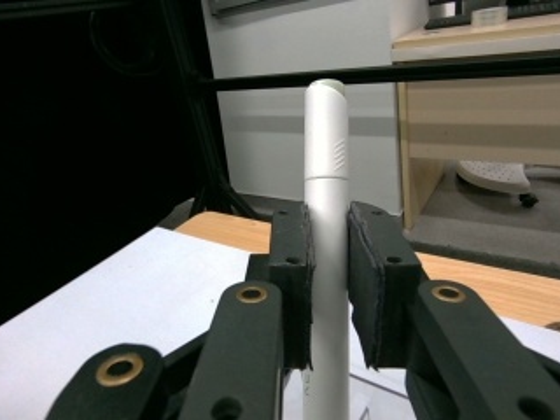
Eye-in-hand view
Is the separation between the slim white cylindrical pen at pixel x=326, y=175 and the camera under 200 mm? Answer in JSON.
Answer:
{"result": true}
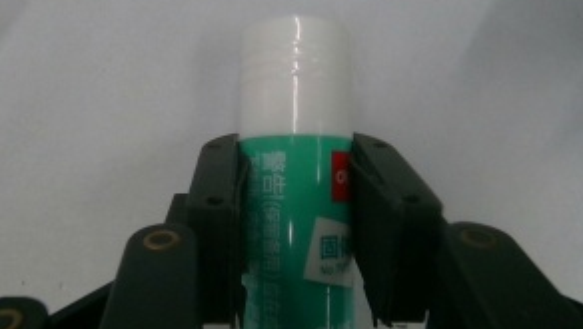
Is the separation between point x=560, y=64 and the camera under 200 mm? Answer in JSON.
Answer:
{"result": true}
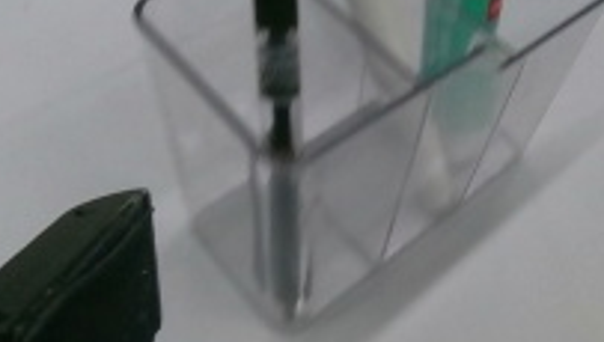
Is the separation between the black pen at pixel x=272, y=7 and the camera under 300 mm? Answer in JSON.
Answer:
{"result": true}
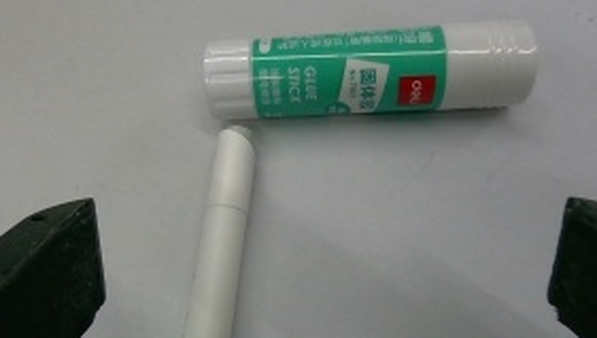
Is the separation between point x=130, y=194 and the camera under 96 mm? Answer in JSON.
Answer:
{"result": false}
